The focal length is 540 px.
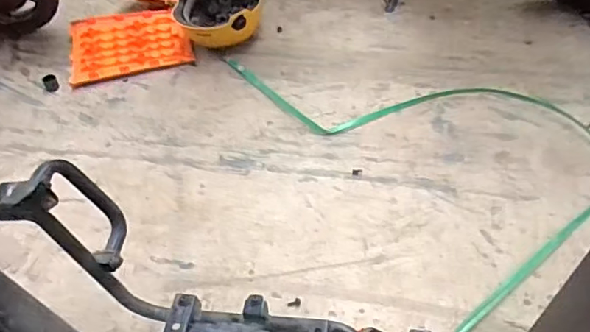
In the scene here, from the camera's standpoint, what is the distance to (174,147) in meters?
1.266

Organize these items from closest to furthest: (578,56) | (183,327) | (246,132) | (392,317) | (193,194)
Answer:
1. (183,327)
2. (392,317)
3. (193,194)
4. (246,132)
5. (578,56)

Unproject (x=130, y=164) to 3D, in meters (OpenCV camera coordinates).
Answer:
(-0.372, -0.003, 1.218)

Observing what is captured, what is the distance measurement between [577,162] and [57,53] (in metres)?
1.387

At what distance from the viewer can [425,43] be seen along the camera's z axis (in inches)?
58.45

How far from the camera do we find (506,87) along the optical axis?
4.451 feet

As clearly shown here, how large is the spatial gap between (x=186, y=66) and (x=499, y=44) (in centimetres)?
85.3

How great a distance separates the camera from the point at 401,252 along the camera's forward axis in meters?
1.045

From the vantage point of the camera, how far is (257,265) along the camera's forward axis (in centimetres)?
103.5

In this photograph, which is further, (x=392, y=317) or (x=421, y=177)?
(x=421, y=177)

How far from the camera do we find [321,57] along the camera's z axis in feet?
4.821

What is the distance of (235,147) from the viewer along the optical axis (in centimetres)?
125.7

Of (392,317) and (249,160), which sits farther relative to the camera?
(249,160)

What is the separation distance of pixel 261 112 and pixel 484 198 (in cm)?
55.8

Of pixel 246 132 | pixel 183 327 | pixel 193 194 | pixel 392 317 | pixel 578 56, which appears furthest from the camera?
pixel 578 56

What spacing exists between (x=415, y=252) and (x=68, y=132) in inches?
33.88

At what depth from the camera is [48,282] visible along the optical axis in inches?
40.06

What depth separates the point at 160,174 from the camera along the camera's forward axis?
119.8 centimetres

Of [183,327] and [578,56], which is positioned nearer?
[183,327]

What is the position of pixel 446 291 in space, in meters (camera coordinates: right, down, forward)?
(0.280, 0.233, 0.981)

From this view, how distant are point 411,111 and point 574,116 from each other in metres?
0.382

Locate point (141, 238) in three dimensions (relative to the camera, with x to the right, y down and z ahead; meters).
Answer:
(-0.307, 0.145, 1.070)

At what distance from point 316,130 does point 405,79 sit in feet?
0.987
